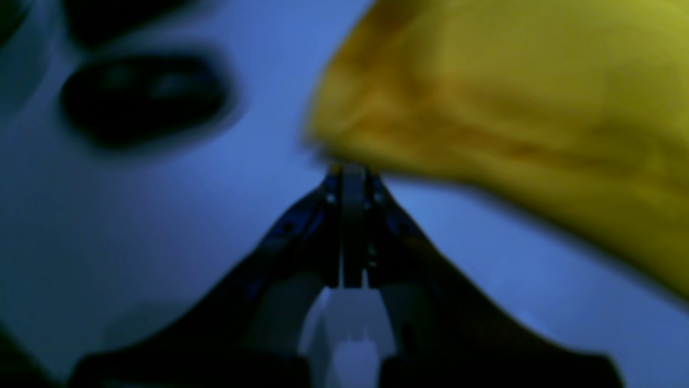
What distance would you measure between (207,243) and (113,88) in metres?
0.12

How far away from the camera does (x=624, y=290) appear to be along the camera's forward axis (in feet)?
0.47

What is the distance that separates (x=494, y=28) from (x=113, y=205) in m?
0.29

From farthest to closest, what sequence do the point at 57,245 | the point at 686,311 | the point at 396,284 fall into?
the point at 57,245 → the point at 686,311 → the point at 396,284

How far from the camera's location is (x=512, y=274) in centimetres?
15.2

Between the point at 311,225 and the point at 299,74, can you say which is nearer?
the point at 311,225

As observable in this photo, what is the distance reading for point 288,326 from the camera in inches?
3.07

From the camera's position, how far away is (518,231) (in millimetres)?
159

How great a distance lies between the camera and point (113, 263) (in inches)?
6.79

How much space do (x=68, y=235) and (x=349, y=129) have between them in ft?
0.62

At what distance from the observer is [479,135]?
181 millimetres

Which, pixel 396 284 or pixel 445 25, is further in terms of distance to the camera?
pixel 445 25

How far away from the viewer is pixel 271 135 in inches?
7.69

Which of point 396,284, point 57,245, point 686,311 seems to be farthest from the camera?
point 57,245

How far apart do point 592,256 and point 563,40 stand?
15.0 centimetres

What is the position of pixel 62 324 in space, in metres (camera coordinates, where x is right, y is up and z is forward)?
(-0.163, -0.072, 0.162)

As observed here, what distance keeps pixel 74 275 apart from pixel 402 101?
0.23m

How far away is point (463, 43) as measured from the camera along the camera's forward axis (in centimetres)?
20.7

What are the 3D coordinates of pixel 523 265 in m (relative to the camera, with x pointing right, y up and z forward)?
(0.091, -0.036, 0.153)

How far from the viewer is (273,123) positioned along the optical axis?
199mm

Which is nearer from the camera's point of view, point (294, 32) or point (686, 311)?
point (686, 311)

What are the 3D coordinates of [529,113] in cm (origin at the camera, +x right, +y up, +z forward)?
(11.4, 5.3, 18.5)

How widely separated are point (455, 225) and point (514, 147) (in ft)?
0.21
